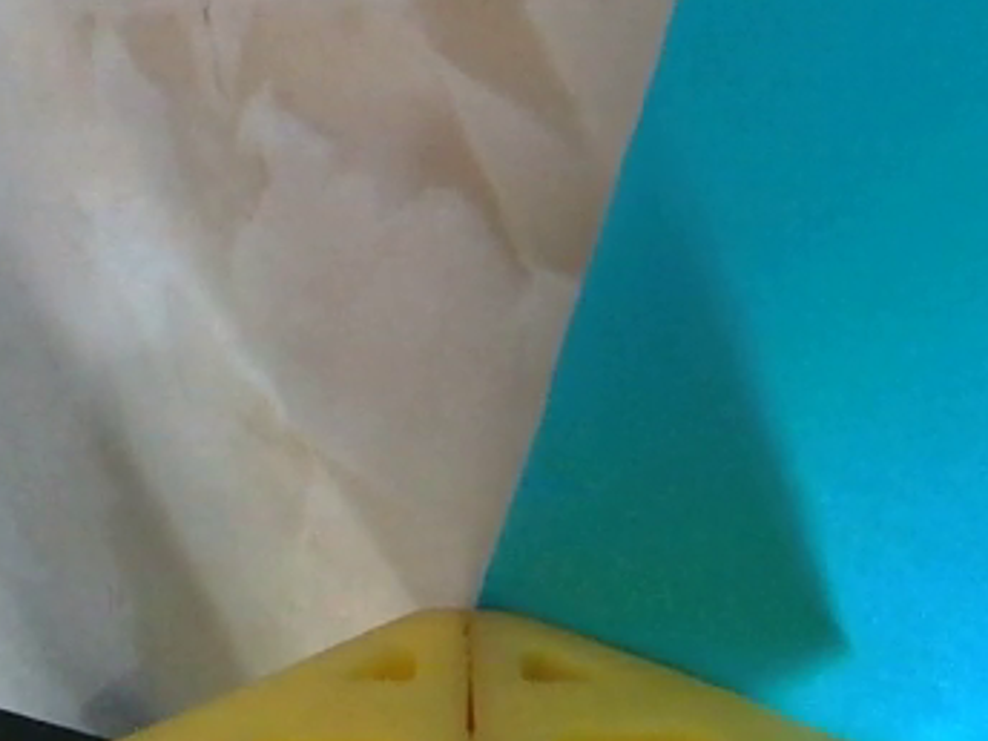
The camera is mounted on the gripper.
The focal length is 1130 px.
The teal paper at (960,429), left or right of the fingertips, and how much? 1.0 inches right.
